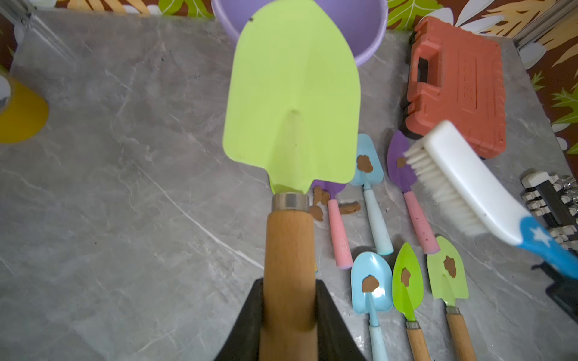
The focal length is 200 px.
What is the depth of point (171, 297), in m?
0.290
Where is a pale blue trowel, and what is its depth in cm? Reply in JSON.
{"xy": [370, 302], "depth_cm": 32.0}
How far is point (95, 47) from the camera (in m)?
0.375
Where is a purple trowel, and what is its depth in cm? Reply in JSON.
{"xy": [402, 176], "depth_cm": 38.8}
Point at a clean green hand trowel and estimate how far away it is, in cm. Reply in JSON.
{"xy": [292, 121], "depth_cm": 9.8}
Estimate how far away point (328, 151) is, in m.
0.103
